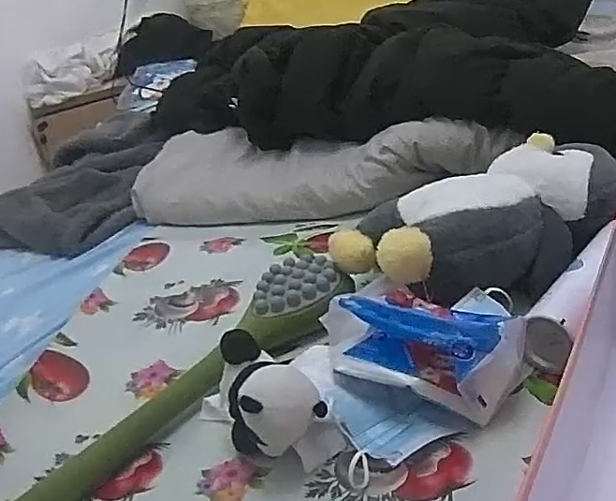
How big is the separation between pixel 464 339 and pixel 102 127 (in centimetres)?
111.6

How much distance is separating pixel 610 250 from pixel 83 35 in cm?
211.4

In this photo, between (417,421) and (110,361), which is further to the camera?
(110,361)

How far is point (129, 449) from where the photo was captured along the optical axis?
1.839 feet

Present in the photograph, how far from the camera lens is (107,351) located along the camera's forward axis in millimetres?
728

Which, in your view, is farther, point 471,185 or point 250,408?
point 471,185

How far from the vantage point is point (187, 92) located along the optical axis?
1255 millimetres

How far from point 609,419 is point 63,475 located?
17.29 inches

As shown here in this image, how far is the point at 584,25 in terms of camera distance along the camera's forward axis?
3.793ft

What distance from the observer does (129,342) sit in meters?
0.737

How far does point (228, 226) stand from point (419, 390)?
0.503 metres

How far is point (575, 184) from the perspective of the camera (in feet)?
2.155

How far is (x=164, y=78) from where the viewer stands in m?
1.963

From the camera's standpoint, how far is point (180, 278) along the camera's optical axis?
838 mm

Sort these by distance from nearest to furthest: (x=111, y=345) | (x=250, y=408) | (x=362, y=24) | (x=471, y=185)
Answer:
(x=250, y=408)
(x=471, y=185)
(x=111, y=345)
(x=362, y=24)

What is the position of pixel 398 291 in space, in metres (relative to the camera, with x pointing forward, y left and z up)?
(0.628, -0.082, -0.037)

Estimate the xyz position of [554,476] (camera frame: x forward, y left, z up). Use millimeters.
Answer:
(345, -133, -121)

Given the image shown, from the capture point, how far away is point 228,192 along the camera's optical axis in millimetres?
962

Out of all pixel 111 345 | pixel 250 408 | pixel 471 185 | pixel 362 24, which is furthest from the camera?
pixel 362 24

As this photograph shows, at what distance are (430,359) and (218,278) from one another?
1.200 ft

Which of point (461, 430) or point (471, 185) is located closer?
point (461, 430)

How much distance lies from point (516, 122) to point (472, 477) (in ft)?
1.549

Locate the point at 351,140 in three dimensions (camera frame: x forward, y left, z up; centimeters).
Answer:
(97.4, -6.0, 15.5)
